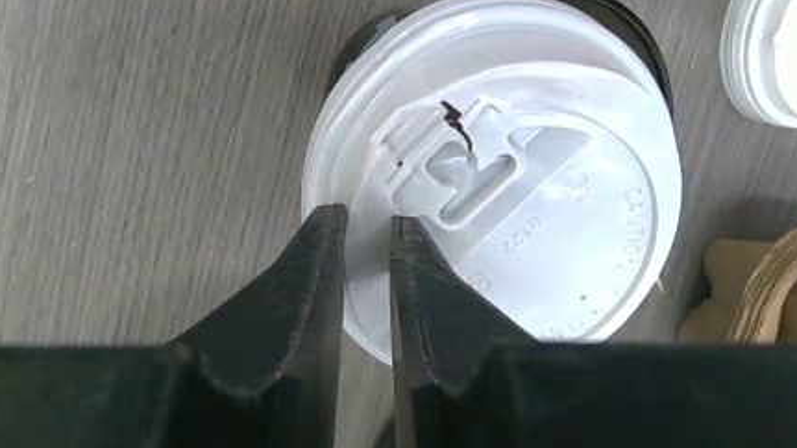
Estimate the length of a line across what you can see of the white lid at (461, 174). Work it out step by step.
True size ≈ 8.5 cm
Edges: (304, 192), (675, 150)
Size in the image = sqrt((675 - 304)^2 + (192 - 150)^2) = 373 px
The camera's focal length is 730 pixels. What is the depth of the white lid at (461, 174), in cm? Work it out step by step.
Distance = focal length * true size / size in the image = 730 * 8.5 / 373 = 16.6 cm
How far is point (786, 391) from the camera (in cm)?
3.3
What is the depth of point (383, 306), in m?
0.156
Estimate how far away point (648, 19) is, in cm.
31.9
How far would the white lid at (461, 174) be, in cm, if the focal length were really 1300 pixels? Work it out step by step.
Distance = focal length * true size / size in the image = 1300 * 8.5 / 373 = 29.6 cm
